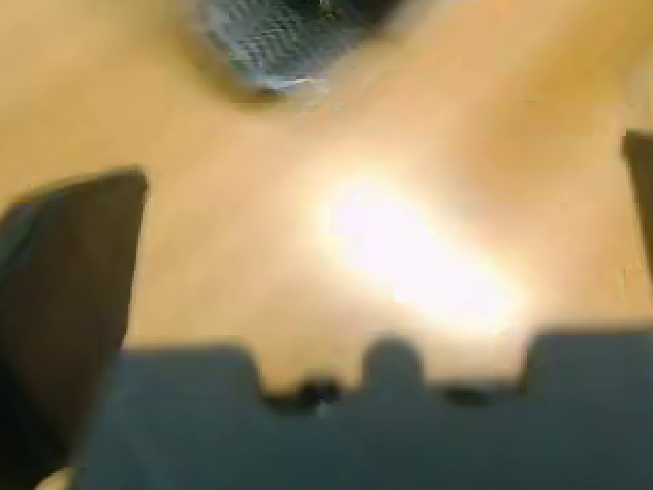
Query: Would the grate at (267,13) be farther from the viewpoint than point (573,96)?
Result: no
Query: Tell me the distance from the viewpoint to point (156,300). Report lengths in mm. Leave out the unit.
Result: 304
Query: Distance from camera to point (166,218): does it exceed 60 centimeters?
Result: no
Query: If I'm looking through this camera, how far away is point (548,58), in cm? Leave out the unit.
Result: 39.0
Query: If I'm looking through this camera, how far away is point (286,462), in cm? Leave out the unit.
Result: 5.1
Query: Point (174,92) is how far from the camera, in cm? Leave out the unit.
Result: 31.9
